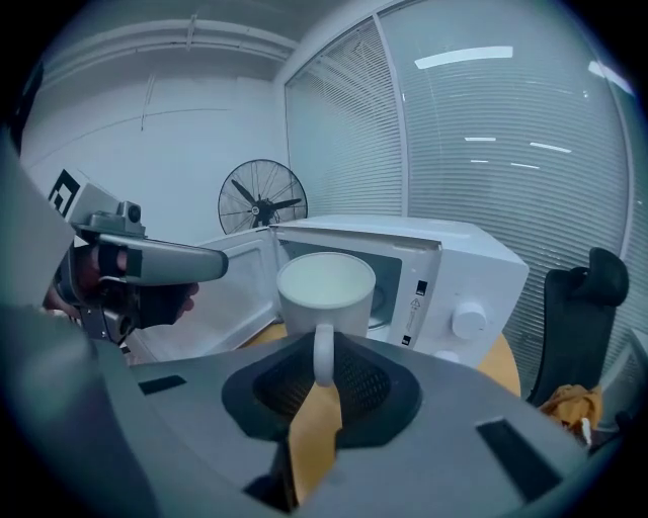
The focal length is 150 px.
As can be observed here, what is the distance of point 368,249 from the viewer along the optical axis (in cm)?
22.3

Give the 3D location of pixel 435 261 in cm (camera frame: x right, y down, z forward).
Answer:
(12.8, 0.4, 15.4)

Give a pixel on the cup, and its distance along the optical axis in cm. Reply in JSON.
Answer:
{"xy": [325, 293], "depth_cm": 11.1}

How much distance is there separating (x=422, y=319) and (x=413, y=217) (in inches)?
25.99

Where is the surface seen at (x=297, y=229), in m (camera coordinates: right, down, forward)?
(-0.057, -0.060, 0.306)

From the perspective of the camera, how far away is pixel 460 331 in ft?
0.404

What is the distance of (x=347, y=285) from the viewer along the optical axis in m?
0.116

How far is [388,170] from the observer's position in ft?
2.321

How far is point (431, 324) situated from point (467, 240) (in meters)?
0.114

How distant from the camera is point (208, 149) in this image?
0.989 metres

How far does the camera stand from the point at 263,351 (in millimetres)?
74

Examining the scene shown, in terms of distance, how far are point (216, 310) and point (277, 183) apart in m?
1.049

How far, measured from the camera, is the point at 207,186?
1.080m

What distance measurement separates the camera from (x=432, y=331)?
15.7cm

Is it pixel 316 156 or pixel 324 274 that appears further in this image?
pixel 316 156

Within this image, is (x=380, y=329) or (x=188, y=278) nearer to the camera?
(x=188, y=278)

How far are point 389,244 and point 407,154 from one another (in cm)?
70.0

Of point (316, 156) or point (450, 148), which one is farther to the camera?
point (316, 156)
